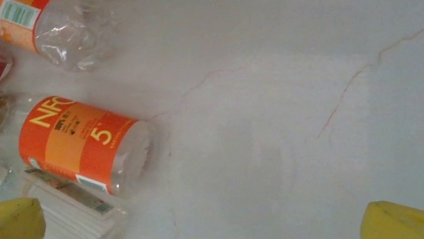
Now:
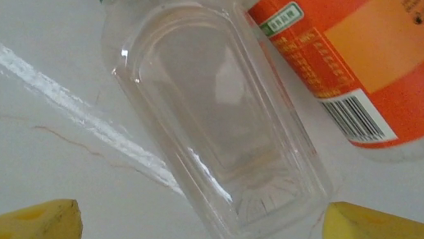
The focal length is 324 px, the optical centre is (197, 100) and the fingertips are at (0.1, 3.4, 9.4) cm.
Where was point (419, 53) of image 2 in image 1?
[80, 145]
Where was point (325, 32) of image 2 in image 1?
[45, 161]
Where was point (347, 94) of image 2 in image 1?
[77, 178]
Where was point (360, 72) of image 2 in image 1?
[69, 167]
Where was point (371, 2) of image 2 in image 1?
[49, 139]
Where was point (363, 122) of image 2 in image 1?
[95, 185]
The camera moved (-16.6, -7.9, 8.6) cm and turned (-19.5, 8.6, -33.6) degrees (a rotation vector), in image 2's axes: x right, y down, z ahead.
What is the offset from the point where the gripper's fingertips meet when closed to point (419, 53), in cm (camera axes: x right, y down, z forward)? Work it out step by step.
Same point in image 1: (80, 145)
Lens distortion: small
Without the rotation = (80, 145) rotated by (19.5, -8.6, 33.6) degrees = (44, -59)
Shift in x = 44 - 419 = -375 px
Pixels from centre = 44 - 197 = -153 px
Depth = (focal length * move right - pixels from centre * move ahead) / shift = (324 * (-16.6) - (-153) * 8.6) / (-375) = (-5378.4 - (-1315.8)) / (-375) = -4062.6 / (-375) = 10.8 cm
Right of the camera = (x - centre x) * depth / focal length = (419 - 197) * 10.8 / 324 = 7.4 cm
Down from the camera = (y - centre y) * depth / focal length = (53 - 100) * 10.8 / 324 = -1.6 cm
Offset = (right, down, depth) - fingertips = (7.4, -1.6, 10.8) - (0.1, 3.4, 9.4) = (7.3, -5.0, 1.4) cm
Between the fingers? no
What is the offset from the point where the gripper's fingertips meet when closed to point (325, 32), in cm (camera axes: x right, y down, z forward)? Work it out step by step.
Same point in image 1: (45, 161)
Lens distortion: small
Without the rotation = (45, 161) rotated by (19.5, -8.6, 33.6) degrees = (-1, -67)
Shift in x = -1 - 325 = -326 px
Pixels from centre = -1 - 197 = -198 px
Depth = (focal length * move right - pixels from centre * move ahead) / shift = (324 * (-16.6) - (-198) * 8.6) / (-326) = (-5378.4 - (-1702.8)) / (-326) = -3675.6 / (-326) = 11.3 cm
Right of the camera = (x - centre x) * depth / focal length = (325 - 197) * 11.3 / 324 = 4.5 cm
Down from the camera = (y - centre y) * depth / focal length = (32 - 100) * 11.3 / 324 = -2.4 cm
Offset = (right, down, depth) - fingertips = (4.5, -2.4, 11.3) - (0.1, 3.4, 9.4) = (4.4, -5.8, 1.9) cm
Between the fingers? no
